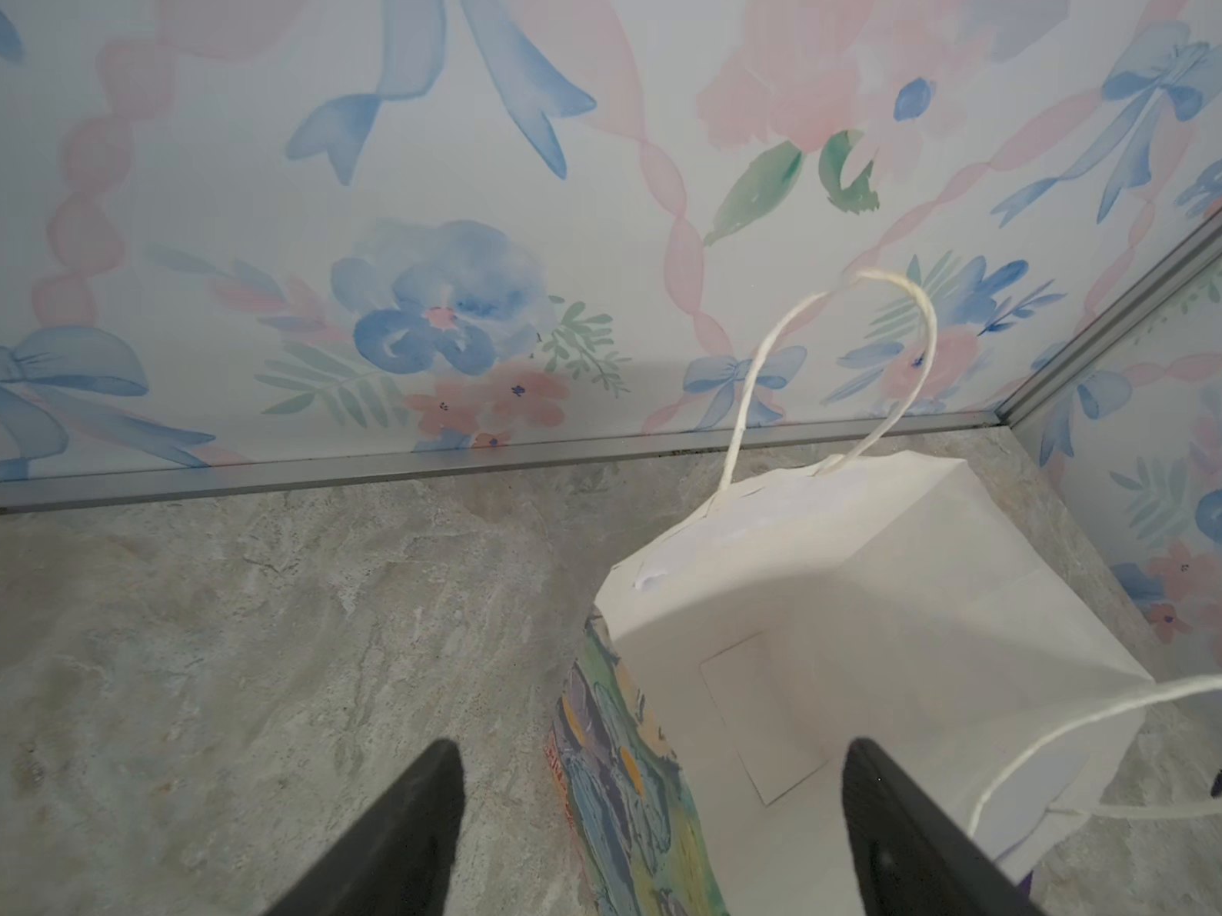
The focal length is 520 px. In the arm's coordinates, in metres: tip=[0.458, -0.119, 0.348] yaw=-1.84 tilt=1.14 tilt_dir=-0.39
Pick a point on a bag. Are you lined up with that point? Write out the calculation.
Bag: at (894, 618)
Going straight down, the gripper lands at: (529, 864)
Error right in the image ~ 0.201 m
Error up in the image ~ 0.113 m
Image right, in the arm's axes = (cos(yaw), sin(yaw)) = (cos(-1.84), sin(-1.84)) = (-0.266, -0.964)
Image up, in the arm's axes = (-sin(yaw), cos(yaw)) = (0.964, -0.266)
Move = error right * image right + error up * image up = 0.201 * (-0.266, -0.964) + 0.113 * (0.964, -0.266) = (0.055, -0.224) m
Goal = tip + move = (0.458, -0.119) + (0.055, -0.224) = (0.513, -0.343) m
Length of the move = sqrt(0.055**2 + (-0.224)**2) = 0.231 m
Lined up (within 0.02 m)? 0.231 >= 0.02, so no
